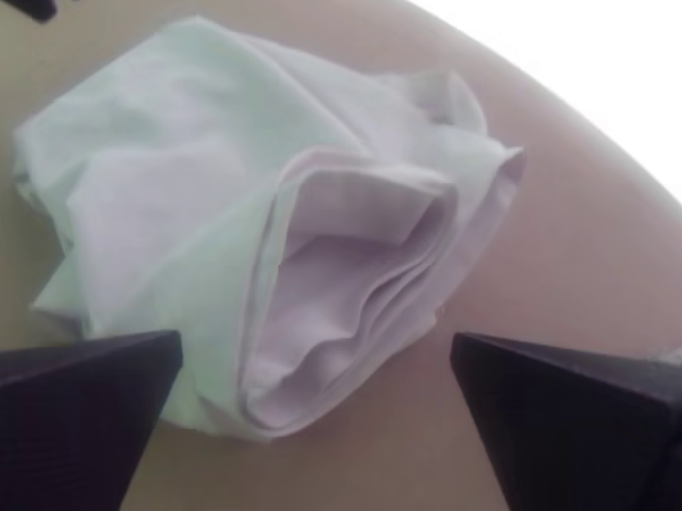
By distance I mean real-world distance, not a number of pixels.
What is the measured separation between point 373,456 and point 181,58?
10.66 inches

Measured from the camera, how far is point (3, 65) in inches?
11.81

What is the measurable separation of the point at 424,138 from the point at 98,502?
0.197m

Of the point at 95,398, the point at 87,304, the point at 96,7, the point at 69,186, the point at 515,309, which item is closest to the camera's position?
the point at 95,398

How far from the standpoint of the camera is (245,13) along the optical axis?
351 millimetres

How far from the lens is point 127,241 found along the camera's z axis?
0.156m

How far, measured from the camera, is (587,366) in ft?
0.210

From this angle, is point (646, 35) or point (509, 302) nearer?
point (509, 302)

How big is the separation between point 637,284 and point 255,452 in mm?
287

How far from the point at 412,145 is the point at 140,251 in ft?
0.429

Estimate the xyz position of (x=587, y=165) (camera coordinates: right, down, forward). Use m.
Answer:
(0.207, -0.072, 0.321)

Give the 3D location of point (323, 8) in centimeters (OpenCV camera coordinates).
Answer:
(-1.4, -23.0, 36.5)

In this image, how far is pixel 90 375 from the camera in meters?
0.064

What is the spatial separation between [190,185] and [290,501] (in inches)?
6.39

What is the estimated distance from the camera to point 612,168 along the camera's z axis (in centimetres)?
32.4

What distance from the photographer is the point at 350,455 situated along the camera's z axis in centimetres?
21.4

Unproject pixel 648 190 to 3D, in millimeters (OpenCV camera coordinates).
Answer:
(276, -54, 322)

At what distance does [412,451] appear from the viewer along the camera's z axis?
8.56 inches

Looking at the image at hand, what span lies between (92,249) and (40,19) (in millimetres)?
130

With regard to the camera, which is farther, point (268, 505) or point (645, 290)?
point (645, 290)

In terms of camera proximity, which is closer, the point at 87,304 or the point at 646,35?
the point at 87,304

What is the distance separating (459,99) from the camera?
9.71 inches

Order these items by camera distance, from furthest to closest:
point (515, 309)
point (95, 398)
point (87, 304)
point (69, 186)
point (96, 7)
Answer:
1. point (96, 7)
2. point (515, 309)
3. point (69, 186)
4. point (87, 304)
5. point (95, 398)
